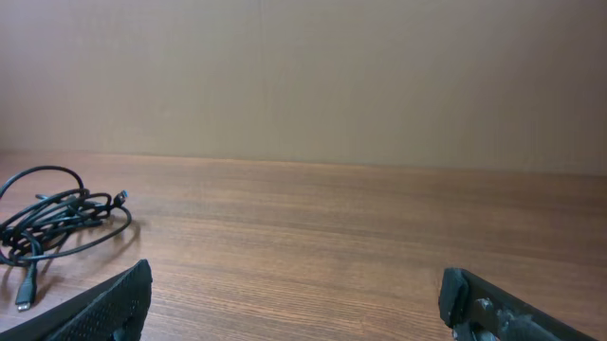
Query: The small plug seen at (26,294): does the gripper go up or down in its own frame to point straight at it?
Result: down
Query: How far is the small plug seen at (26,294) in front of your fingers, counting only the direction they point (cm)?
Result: about 16.9 cm
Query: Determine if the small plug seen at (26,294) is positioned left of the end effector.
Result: yes
